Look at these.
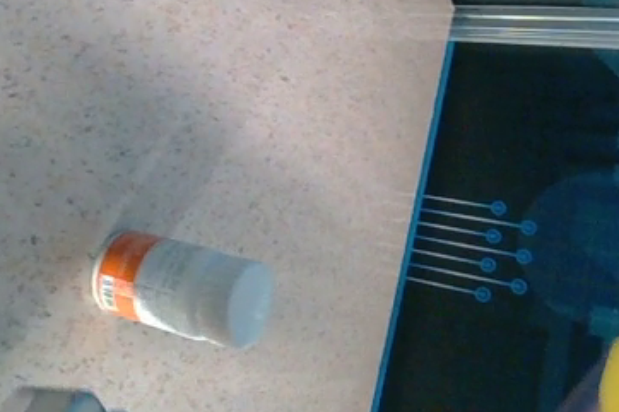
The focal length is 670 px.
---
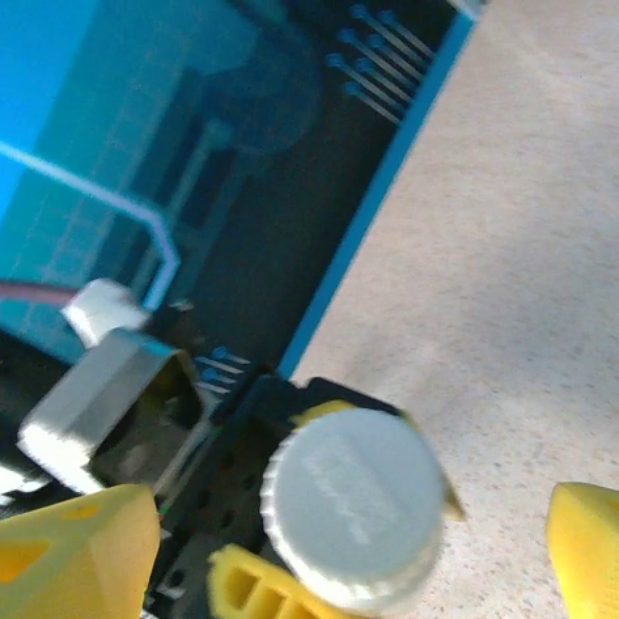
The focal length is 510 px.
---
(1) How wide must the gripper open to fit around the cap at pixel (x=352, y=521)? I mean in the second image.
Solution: About 1.8 inches.
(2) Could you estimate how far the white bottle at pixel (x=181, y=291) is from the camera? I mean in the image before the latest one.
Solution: About 12.0 inches.
